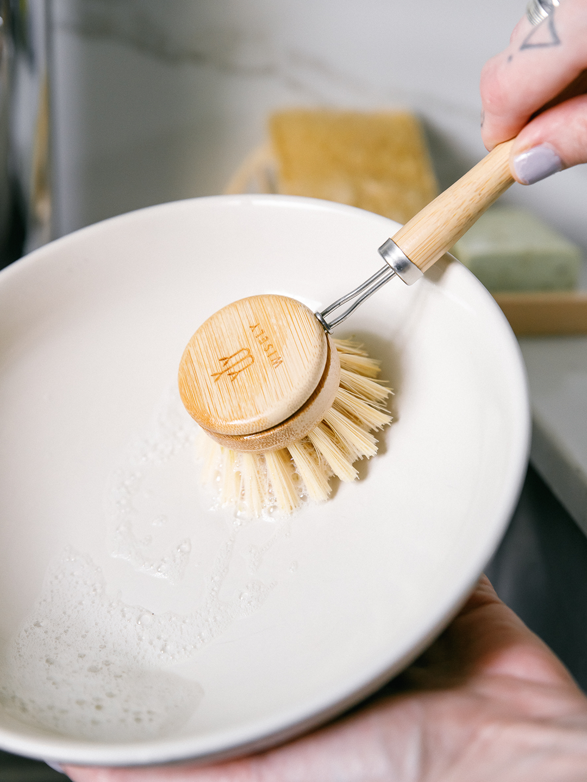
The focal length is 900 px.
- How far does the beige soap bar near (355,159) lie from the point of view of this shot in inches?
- 18.6 inches.
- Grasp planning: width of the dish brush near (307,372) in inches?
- 2.5 inches.
